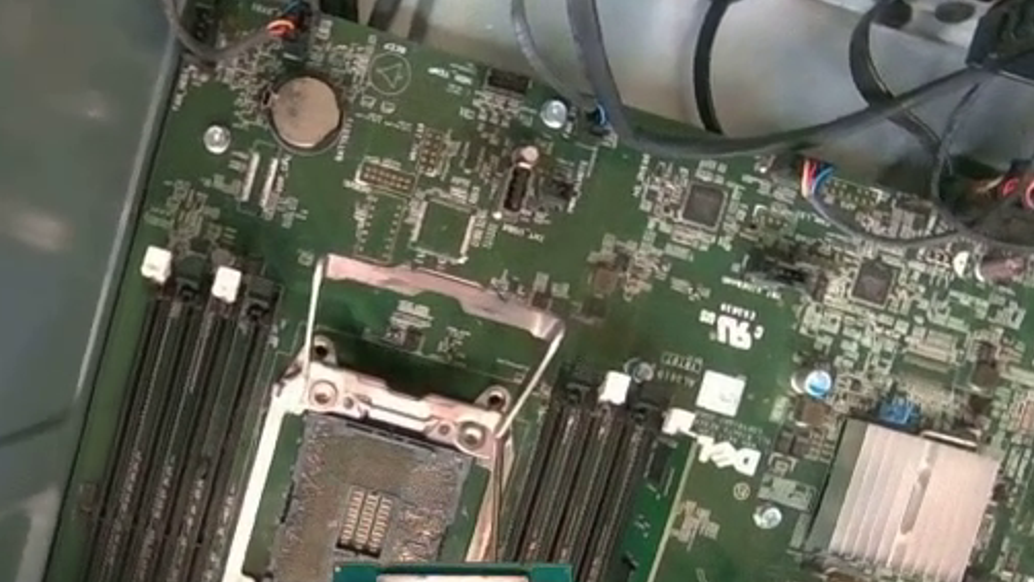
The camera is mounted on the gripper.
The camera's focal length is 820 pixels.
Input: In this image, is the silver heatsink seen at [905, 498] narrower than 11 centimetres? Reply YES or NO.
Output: YES
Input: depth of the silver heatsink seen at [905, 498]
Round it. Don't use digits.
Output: twenty-five centimetres
